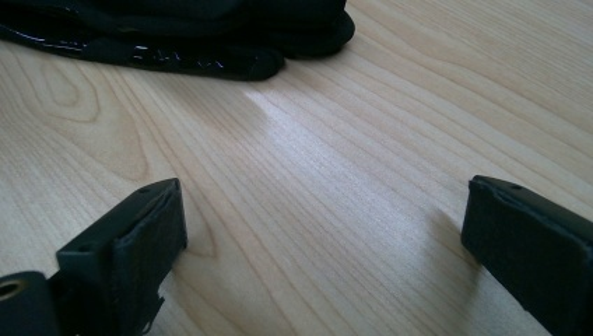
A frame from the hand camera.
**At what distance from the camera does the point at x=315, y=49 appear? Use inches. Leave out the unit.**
5.2

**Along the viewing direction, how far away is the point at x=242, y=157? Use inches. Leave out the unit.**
4.4

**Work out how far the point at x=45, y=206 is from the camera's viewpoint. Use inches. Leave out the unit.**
4.1

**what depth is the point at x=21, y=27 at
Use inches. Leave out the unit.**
5.3

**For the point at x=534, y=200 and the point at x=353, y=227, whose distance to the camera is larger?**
point at x=353, y=227

